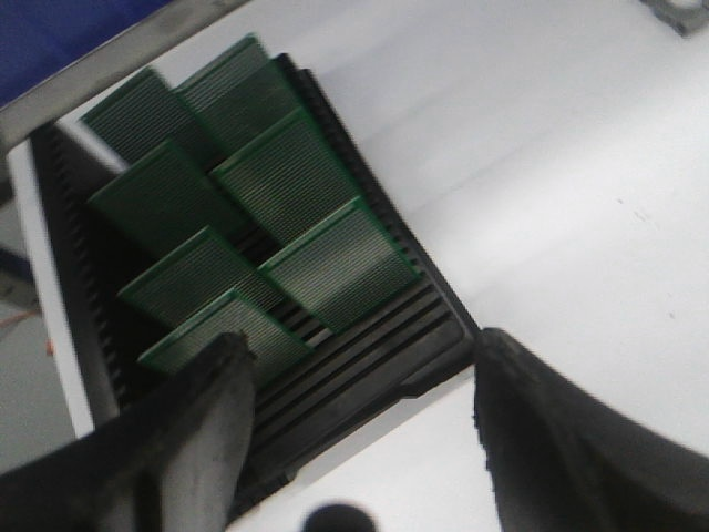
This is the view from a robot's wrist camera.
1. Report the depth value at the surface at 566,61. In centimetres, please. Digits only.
38
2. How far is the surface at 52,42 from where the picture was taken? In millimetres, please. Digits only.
444
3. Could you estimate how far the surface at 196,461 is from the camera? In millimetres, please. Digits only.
86
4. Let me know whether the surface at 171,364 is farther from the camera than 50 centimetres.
no
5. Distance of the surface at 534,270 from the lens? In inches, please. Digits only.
13
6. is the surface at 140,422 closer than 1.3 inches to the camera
no
